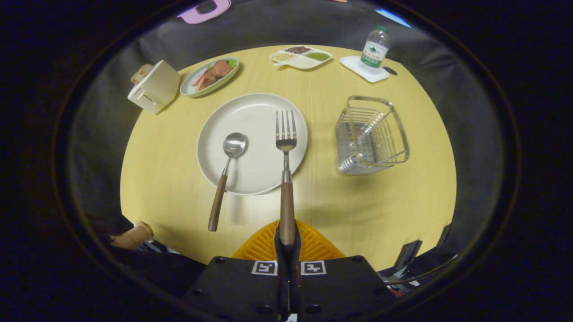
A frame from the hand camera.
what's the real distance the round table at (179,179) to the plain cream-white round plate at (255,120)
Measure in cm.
21.9
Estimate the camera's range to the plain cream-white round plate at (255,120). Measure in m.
0.270
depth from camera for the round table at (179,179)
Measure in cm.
25.3
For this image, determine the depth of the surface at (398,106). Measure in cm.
26.4
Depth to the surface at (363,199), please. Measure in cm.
22.4
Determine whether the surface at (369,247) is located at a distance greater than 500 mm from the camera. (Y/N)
N
